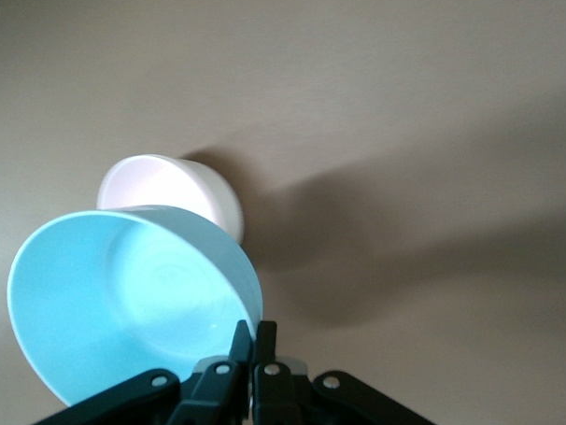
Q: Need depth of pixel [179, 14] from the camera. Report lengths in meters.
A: Approximately 0.28 meters.
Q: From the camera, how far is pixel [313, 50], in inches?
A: Approximately 10 inches.
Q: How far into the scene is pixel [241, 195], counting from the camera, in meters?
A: Approximately 0.30 meters.
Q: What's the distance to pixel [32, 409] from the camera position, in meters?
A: Approximately 0.52 meters.
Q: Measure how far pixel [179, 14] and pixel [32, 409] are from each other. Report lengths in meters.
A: Approximately 0.57 meters.
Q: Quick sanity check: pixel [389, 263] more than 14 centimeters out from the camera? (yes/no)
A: Yes.
